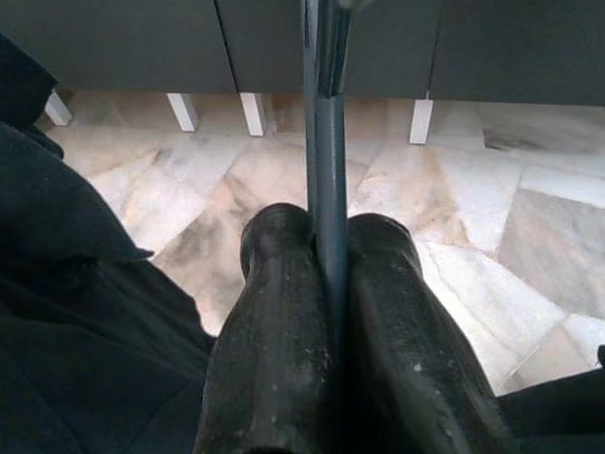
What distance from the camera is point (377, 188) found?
1007 mm

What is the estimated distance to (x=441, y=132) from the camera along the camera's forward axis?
1.077 metres

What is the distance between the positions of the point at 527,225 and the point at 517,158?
179 mm

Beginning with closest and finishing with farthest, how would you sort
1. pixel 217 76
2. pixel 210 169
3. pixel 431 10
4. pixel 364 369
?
1. pixel 364 369
2. pixel 431 10
3. pixel 217 76
4. pixel 210 169

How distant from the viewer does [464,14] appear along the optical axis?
0.704 meters

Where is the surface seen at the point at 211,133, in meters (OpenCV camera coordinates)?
(-0.234, -0.240, 1.150)

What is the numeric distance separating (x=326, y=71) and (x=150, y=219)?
1015 mm

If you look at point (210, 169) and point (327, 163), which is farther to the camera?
point (210, 169)

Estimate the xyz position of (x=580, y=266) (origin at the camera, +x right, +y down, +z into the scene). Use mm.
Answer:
(521, 73, 861)

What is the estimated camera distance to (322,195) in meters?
0.075

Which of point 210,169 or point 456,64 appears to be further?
point 210,169

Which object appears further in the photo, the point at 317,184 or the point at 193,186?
the point at 193,186

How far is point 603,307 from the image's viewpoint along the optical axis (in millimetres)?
813

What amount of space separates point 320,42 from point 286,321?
4.2 cm

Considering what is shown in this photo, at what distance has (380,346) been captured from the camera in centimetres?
6.1

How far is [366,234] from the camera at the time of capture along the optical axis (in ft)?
0.265

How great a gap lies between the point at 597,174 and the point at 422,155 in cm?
36.2

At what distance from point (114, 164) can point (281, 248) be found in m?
1.163

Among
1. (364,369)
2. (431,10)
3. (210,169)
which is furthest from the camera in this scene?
(210,169)

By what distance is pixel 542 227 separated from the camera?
36.02 inches

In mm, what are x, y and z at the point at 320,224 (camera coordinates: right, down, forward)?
(3, 0, 75)

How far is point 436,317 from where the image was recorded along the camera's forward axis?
64 millimetres

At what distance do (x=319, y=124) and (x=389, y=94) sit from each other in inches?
32.90
